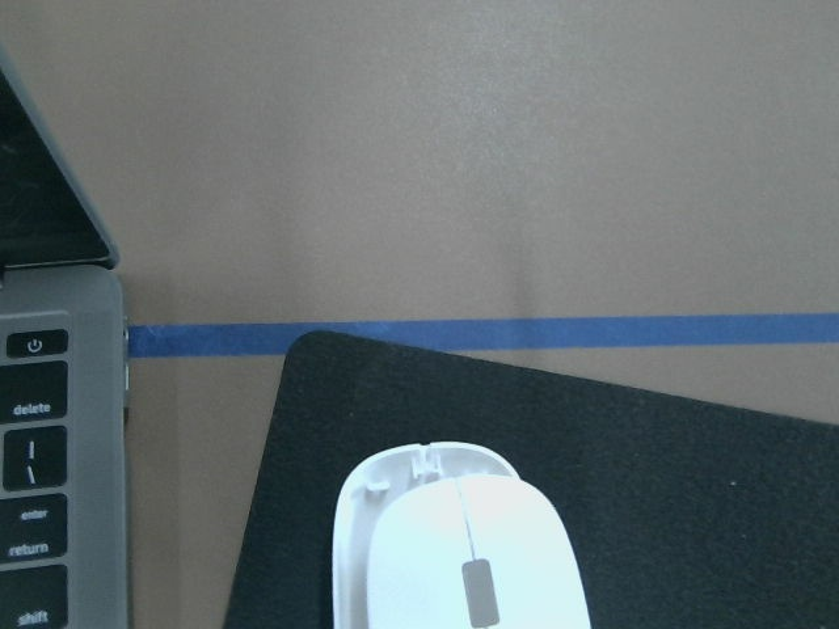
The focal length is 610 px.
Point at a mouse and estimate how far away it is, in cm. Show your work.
Location: (469, 551)
Opposite edges: (369, 551), (572, 551)
Apparent span = 572 − 369 = 203 px
Actual span ≈ 5.2 cm
Distance = focal length × actual span ÷ apparent span = 610 × 5.2 ÷ 203 = 15.6 cm
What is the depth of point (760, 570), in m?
0.187
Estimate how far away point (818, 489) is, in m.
0.194
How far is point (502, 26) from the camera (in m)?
0.221
